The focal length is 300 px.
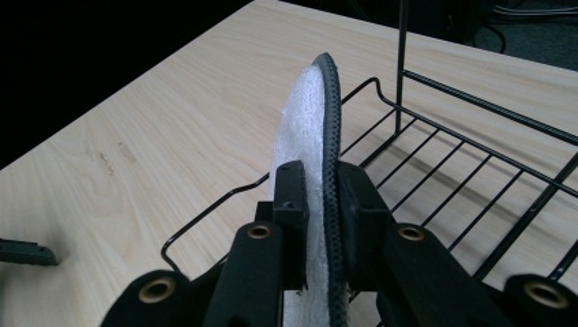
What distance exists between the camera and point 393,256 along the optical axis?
0.207ft

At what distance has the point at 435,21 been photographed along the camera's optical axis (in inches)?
48.92

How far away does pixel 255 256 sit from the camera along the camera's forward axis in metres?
0.061

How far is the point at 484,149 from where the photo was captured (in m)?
0.181

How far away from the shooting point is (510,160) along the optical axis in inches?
6.80

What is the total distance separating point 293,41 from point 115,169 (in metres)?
0.260

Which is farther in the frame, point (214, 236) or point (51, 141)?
point (51, 141)

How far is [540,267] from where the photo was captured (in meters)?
0.166

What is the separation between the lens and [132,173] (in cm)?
30.6

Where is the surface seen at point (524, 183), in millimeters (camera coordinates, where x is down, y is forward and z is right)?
(13, 197, 158)

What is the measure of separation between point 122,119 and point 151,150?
9.3cm

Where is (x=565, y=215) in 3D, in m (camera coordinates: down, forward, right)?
(0.032, 0.179, 0.168)

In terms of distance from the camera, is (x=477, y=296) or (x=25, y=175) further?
(x=25, y=175)

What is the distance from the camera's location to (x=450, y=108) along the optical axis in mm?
251

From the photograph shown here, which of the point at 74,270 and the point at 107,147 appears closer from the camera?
the point at 74,270

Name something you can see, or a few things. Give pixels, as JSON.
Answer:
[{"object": "thin insole", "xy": [304, 119]}]

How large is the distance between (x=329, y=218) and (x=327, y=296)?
0.068 feet

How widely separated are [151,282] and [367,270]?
0.050m
